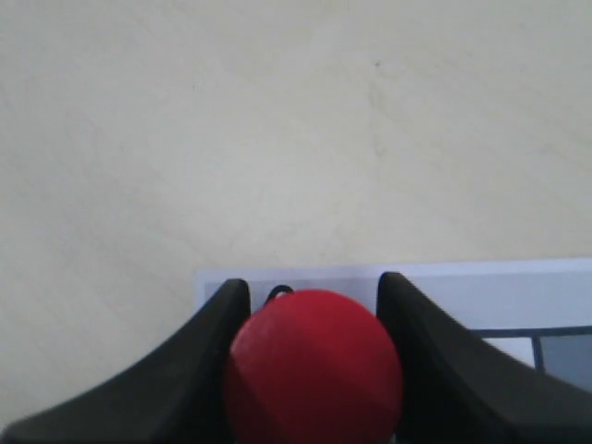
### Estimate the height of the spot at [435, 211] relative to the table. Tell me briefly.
Its height is 0.0 cm.

